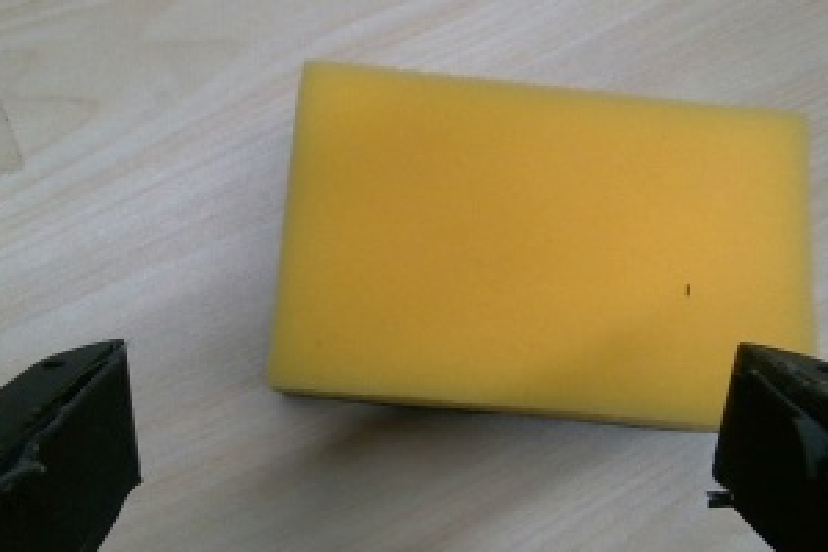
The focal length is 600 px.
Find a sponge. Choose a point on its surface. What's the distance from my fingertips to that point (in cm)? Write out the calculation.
Where the fingertips would meet: at (421, 371), depth ≈ 11.4 cm
Sponge: at (542, 255), depth ≈ 12.4 cm
Forward = object depth − fingertip depth = 12.4 − 11.4 = 1.0 cm
Right of the fingertips ≈ 2.6 cm
Down from the fingertips ≈ -2.3 cm
Distance = √(forward² + right² + down²) = √(1.0² + 2.6² + (-2.3)²) = 3.6 cm
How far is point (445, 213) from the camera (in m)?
0.12
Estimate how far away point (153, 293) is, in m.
0.15
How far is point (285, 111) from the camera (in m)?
0.16
